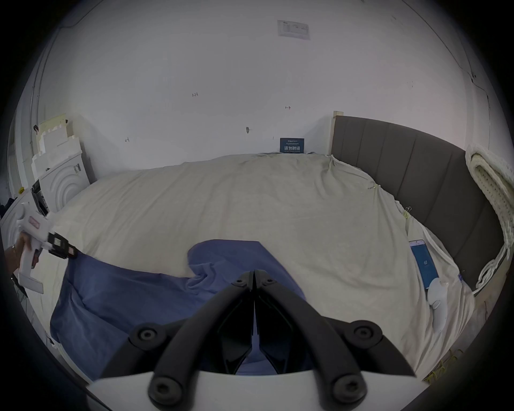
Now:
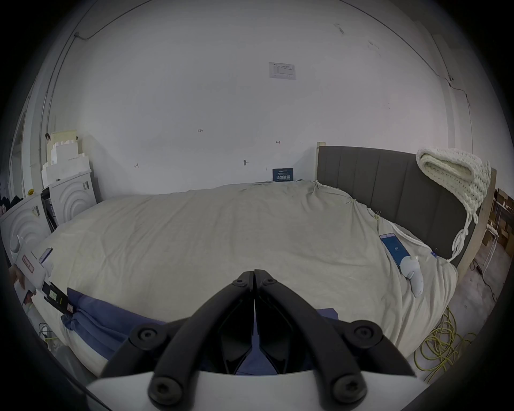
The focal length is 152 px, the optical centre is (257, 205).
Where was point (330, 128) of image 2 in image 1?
[349, 97]
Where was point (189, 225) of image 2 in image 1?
[173, 211]
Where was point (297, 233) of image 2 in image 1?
[310, 231]
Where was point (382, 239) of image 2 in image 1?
[412, 248]
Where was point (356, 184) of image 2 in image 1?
[382, 166]
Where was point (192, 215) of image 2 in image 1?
[179, 197]
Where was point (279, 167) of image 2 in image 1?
[287, 136]
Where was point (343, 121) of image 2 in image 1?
[363, 91]
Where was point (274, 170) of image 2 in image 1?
[282, 140]
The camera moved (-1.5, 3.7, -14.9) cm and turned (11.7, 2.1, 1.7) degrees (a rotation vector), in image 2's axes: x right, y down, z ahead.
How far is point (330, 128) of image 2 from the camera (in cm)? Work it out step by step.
Same point in image 1: (349, 97)
Lens distortion: too large to triangulate
Estimated depth ≈ 112.3 cm
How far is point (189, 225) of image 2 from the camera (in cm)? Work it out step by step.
Same point in image 1: (173, 211)
Lens distortion: too large to triangulate
Estimated depth ≈ 56.9 cm
